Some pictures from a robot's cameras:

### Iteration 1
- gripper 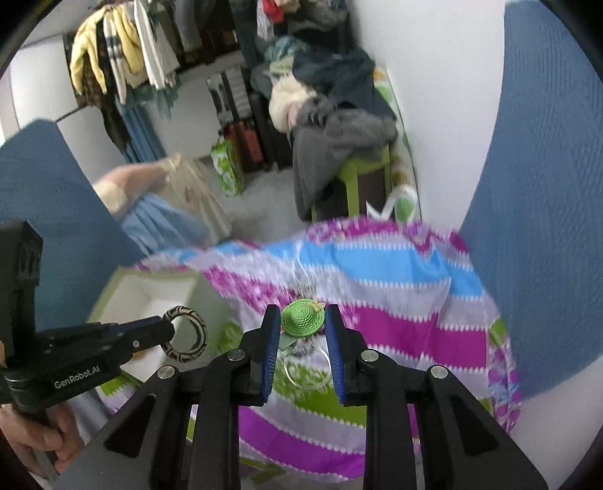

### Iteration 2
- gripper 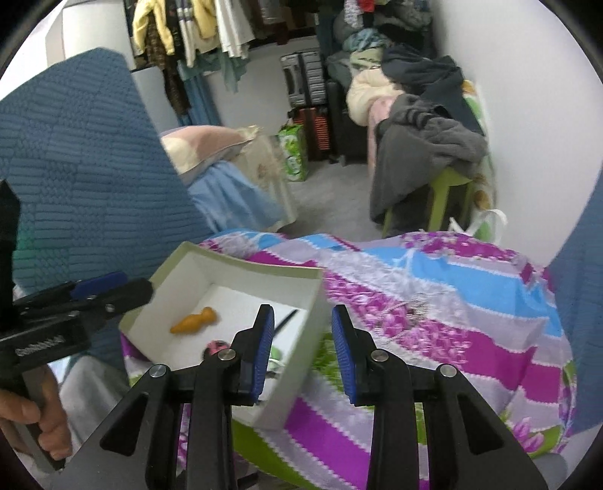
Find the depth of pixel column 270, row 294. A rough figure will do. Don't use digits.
three hundred thirty-eight millimetres

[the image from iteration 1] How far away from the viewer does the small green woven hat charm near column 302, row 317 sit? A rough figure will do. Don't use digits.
one hundred twenty millimetres

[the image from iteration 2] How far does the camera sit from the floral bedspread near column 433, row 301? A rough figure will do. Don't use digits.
three hundred three millimetres

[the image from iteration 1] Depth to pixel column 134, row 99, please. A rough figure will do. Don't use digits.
one thousand one hundred ninety-two millimetres

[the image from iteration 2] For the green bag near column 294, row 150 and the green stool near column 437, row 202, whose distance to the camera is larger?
the green bag

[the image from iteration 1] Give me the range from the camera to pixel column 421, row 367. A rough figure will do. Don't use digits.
two hundred thirty-two millimetres

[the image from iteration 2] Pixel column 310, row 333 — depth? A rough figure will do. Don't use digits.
two hundred thirty millimetres

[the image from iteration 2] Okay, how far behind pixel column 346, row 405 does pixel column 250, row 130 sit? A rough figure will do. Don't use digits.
four hundred seventy-five millimetres

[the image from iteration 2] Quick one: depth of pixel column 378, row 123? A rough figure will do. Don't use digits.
seven hundred fifty-eight millimetres

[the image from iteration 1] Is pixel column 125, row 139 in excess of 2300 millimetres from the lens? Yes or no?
no

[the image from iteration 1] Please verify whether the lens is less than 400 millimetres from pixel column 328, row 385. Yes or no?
yes

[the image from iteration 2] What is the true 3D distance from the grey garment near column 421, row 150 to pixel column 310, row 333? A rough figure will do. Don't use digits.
five hundred seventy-one millimetres

